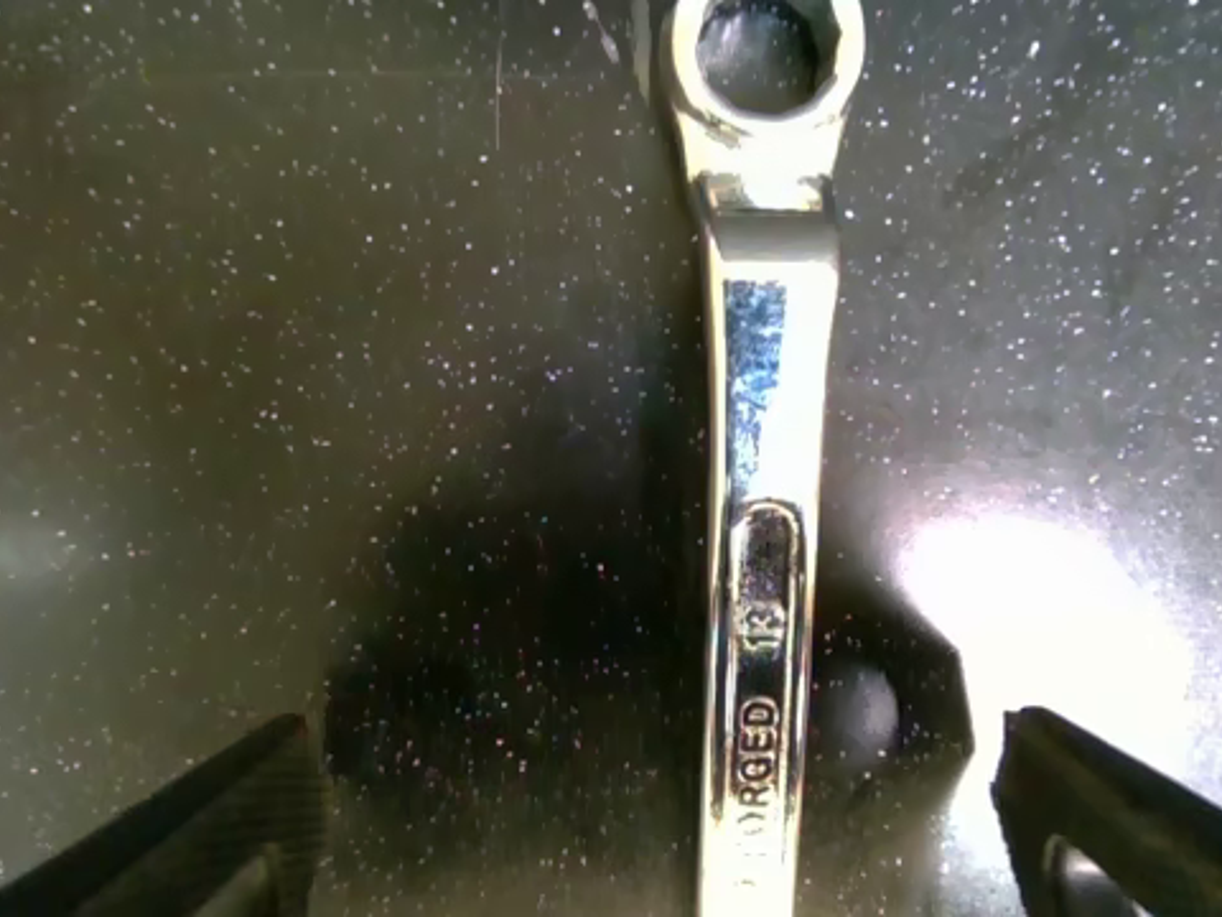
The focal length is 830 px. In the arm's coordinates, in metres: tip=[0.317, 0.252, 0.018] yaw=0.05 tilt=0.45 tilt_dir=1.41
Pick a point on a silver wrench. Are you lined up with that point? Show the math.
Silver wrench: pixel (759, 510)
Where the gripper would land: (640, 732)
Offset right in the image: about 0.014 m
Offset up in the image: about 0.030 m
Image right, in the arm's axes = (cos(yaw), sin(yaw)) = (cos(0.05), sin(0.05)) = (0.999, 0.050)
Image up, in the arm's axes = (-sin(yaw), cos(yaw)) = (-0.050, 0.999)
Move = offset right * image right + offset up * image up = 0.014 * (0.999, 0.050) + 0.030 * (-0.050, 0.999) = (0.012, 0.031) m
Target = tip + move = (0.317, 0.252) + (0.012, 0.031) = (0.329, 0.283) m
Distance to move = sqrt(0.012^2 + 0.031^2) = 0.033 m
Lined up (within 0.02 m)? 0.033 >= 0.02, so no
